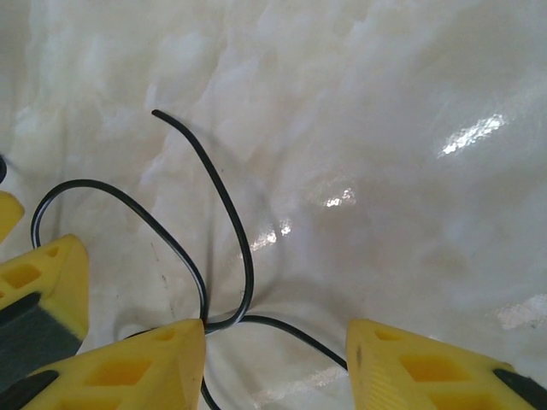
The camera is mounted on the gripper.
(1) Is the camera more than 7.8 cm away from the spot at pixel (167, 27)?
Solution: Yep.
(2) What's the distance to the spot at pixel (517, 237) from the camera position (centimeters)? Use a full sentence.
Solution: The camera is separated from the spot at pixel (517, 237) by 11.0 cm.
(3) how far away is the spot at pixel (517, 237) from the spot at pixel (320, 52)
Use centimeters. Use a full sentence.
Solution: As the crow flies, the spot at pixel (320, 52) to the spot at pixel (517, 237) is 9.3 cm.
